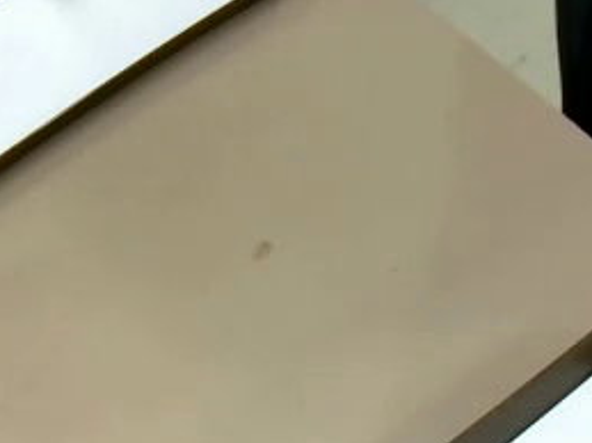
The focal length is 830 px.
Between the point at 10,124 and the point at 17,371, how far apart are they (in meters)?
0.249

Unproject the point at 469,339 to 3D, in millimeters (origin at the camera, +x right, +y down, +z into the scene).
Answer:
(113, 75, 522)

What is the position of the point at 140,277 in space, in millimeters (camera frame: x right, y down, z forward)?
(-116, 41, 608)

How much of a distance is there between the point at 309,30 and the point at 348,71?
0.207ft

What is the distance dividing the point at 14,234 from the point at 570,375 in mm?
450

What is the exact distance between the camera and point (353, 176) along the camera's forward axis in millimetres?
610

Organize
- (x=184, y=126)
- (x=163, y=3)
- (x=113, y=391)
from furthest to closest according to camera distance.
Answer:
1. (x=163, y=3)
2. (x=184, y=126)
3. (x=113, y=391)

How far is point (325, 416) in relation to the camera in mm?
518

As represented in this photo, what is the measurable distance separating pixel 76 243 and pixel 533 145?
0.359 metres

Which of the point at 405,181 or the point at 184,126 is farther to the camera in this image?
the point at 184,126

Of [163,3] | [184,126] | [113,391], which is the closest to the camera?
[113,391]

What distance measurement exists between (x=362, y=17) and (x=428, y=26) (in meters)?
0.059

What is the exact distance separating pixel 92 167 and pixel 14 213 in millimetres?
78

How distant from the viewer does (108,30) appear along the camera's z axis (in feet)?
2.479

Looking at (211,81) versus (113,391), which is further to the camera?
(211,81)

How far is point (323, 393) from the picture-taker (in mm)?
526

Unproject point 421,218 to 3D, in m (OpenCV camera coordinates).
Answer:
(0.089, -0.003, 0.578)

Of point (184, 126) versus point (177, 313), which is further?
point (184, 126)

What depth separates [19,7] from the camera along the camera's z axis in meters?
0.812

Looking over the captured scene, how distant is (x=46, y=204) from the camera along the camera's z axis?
669 millimetres

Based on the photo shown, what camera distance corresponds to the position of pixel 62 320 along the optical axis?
0.605 m

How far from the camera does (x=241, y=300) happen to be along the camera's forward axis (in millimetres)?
577

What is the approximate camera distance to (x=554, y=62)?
1.734 metres
